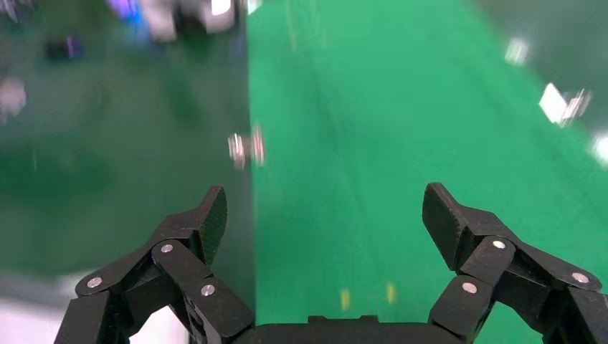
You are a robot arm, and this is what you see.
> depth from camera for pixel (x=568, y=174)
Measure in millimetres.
about 479 millimetres
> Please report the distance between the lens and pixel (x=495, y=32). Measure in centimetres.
about 68.5 centimetres
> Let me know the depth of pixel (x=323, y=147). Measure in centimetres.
about 57.0 centimetres
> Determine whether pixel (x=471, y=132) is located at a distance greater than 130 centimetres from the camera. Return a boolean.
false
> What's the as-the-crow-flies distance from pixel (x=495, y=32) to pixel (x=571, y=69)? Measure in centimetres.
about 17.1 centimetres
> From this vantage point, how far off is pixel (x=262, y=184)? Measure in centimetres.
about 54.1 centimetres
